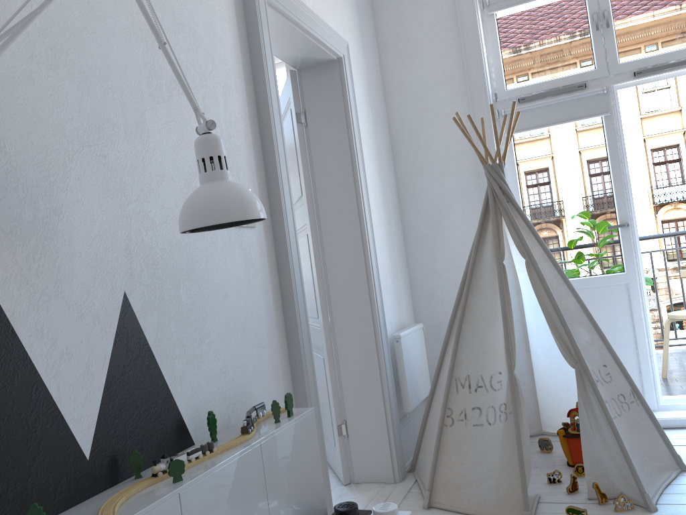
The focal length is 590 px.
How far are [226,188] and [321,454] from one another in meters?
1.17

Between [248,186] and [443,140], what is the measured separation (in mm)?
1862

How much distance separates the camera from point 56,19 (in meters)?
1.30

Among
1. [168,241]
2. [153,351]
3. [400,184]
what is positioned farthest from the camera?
[400,184]

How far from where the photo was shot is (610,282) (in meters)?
3.31

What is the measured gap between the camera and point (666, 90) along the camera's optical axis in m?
22.9

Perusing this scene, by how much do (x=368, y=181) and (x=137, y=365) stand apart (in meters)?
1.97

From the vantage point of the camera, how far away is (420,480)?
2796 millimetres

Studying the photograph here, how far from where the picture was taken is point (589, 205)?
11.0ft

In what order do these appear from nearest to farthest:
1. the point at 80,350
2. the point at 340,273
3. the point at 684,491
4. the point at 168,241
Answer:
1. the point at 80,350
2. the point at 168,241
3. the point at 684,491
4. the point at 340,273

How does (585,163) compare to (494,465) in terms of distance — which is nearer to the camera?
(494,465)

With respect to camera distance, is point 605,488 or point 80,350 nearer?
point 80,350

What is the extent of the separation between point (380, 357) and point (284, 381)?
3.00ft

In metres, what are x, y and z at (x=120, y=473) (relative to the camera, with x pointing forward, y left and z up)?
(1.29, 0.48, -0.46)

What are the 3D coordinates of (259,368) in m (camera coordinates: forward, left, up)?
(1.88, 0.26, -0.34)

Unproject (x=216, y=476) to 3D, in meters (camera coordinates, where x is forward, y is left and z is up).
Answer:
(1.32, 0.28, -0.47)

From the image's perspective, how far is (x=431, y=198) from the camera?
3556mm

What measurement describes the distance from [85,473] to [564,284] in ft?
6.98

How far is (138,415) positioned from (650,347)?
287 centimetres

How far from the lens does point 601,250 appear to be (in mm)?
3341

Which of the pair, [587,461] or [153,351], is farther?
[587,461]

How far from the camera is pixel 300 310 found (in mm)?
2097

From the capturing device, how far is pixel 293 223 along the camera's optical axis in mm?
2134
